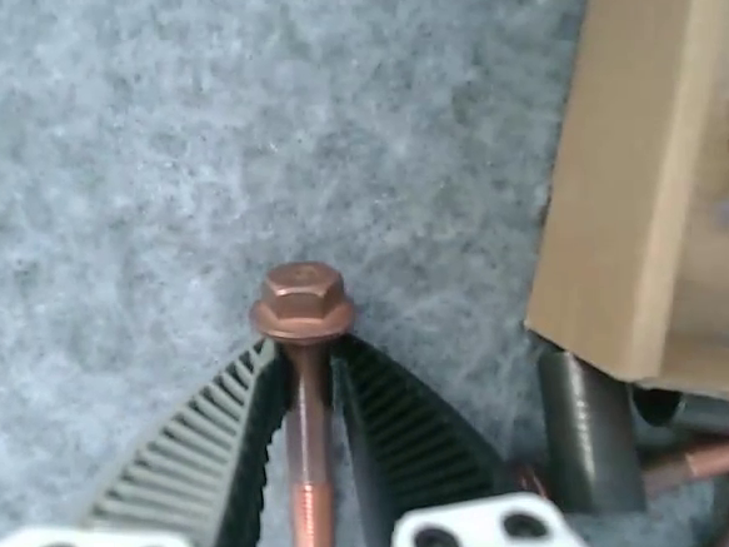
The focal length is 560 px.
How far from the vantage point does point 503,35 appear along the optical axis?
0.12m

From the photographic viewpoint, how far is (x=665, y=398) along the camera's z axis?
130 millimetres

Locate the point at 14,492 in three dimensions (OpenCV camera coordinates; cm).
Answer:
(-7.8, 4.9, 12.4)

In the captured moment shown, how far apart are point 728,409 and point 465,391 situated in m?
0.06

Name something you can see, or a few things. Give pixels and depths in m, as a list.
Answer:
- copper bolt (305, 406): 0.117 m
- grey desk (143, 129): 0.113 m
- cardboard box (654, 192): 0.094 m

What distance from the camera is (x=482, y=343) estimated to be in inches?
5.06

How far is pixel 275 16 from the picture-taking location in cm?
11.0

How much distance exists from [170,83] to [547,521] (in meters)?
0.10

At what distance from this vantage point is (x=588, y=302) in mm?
108

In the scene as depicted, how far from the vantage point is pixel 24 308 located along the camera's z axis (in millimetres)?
117

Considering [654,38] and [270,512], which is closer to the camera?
[654,38]

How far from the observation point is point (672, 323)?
135mm

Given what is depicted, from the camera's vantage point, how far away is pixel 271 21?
0.362 ft

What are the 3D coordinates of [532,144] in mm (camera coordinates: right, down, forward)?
(36, -28, 124)

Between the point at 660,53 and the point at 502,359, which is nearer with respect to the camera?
the point at 660,53

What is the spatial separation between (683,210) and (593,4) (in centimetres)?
5.3

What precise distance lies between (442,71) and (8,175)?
9.0 centimetres
